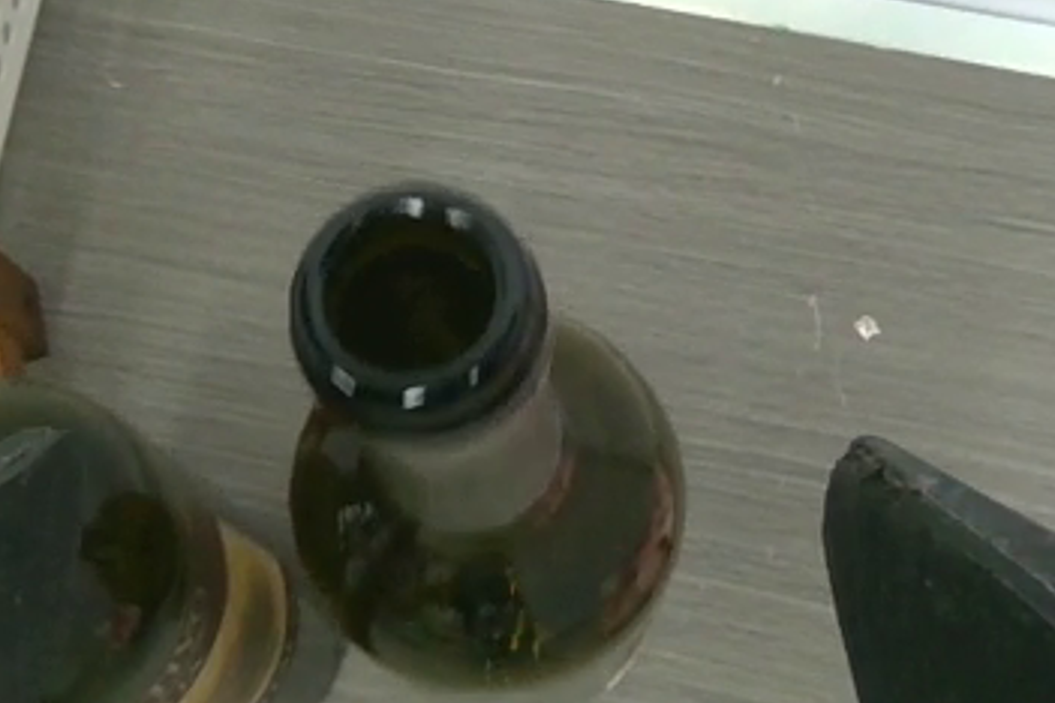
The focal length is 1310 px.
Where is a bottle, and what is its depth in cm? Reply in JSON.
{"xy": [488, 548], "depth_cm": 20.8}
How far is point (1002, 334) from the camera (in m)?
0.43
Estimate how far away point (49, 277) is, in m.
0.46
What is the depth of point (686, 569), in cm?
41.2
